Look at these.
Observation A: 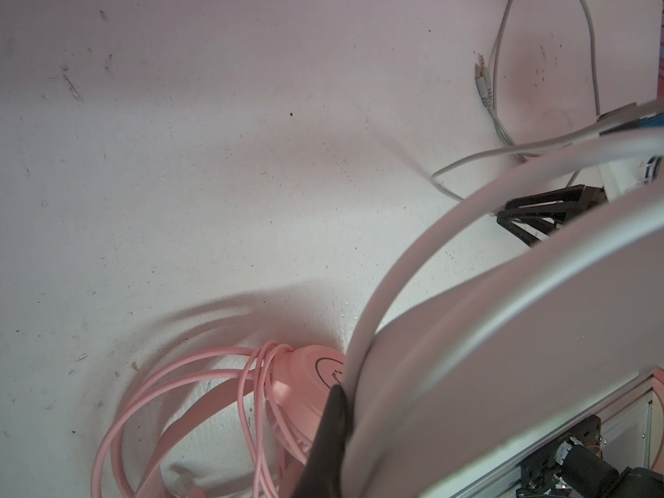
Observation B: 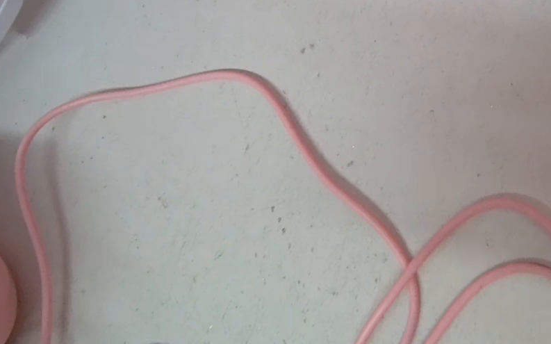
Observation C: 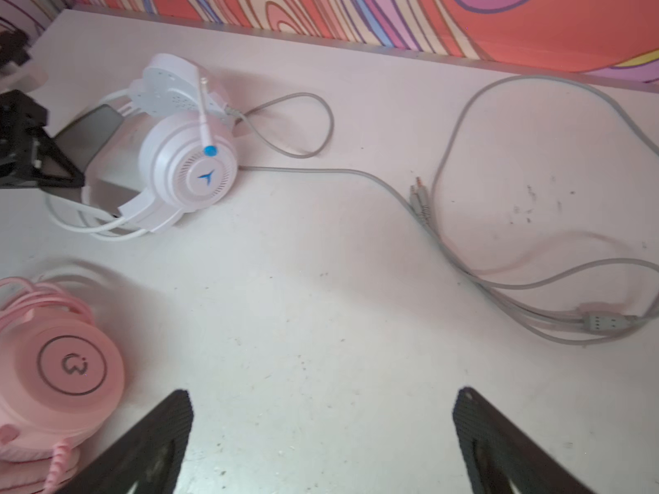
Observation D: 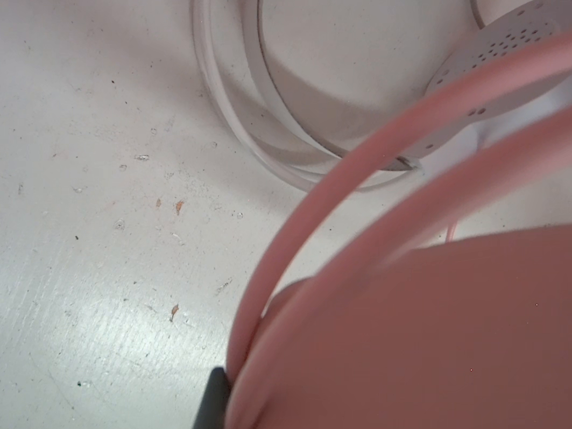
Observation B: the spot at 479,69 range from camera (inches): 8
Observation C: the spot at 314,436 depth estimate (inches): 9
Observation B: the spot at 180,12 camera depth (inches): 11
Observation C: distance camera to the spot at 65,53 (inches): 18
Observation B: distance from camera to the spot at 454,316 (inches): 7
